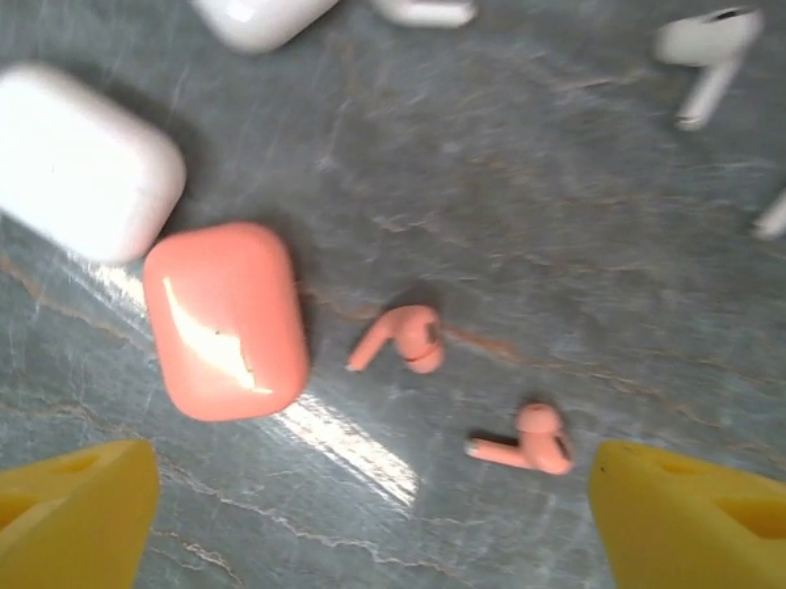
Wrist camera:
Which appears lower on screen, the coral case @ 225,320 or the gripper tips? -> In the picture, the gripper tips appear lower than the coral case @ 225,320.
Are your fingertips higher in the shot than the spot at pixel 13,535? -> Yes.
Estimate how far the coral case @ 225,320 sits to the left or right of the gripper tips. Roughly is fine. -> Maybe 4 cm left.
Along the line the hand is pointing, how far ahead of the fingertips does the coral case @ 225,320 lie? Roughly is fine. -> Around 6 cm to go.
